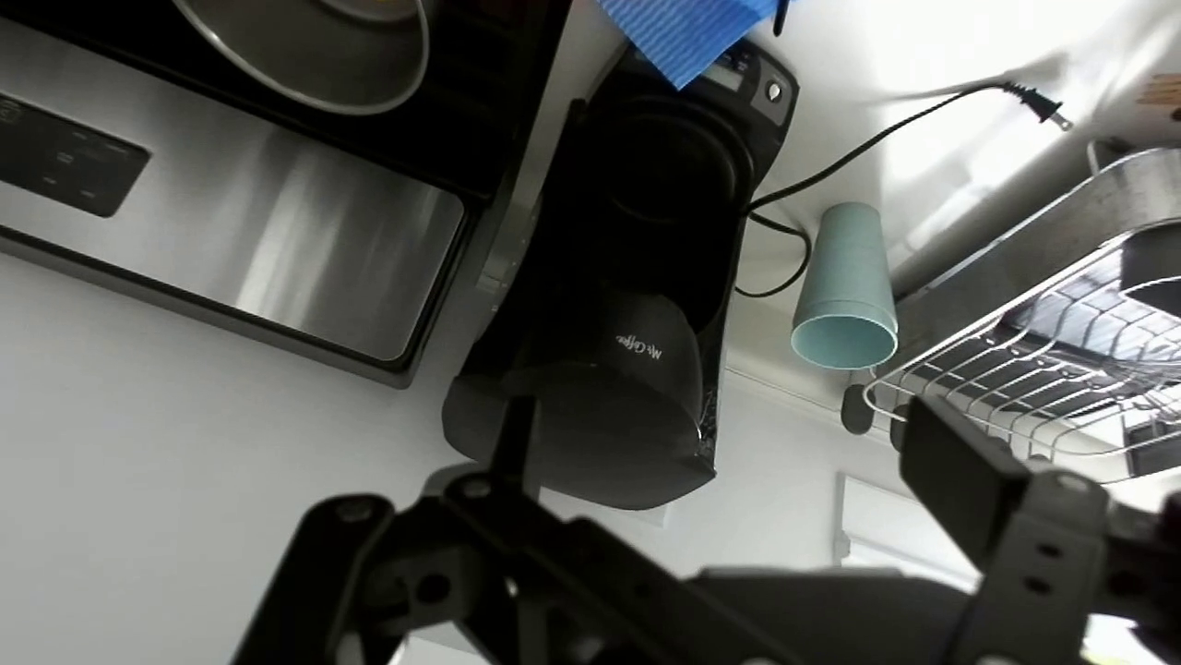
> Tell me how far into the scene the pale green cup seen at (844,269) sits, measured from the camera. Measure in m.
0.597 m.
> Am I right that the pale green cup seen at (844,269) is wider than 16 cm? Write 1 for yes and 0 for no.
0
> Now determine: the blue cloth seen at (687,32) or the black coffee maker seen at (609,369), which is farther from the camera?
The blue cloth.
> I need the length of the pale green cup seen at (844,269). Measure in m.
0.164 m.
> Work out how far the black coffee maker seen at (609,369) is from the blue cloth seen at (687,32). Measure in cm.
27.1 cm.
